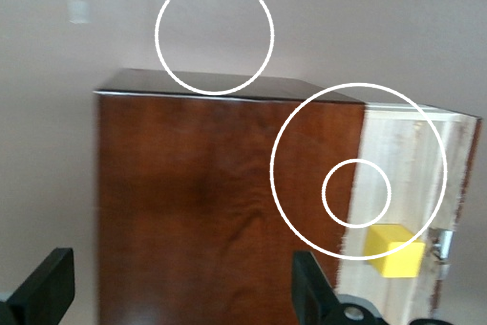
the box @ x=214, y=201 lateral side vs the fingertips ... Right
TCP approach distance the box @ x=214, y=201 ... 19.4 cm
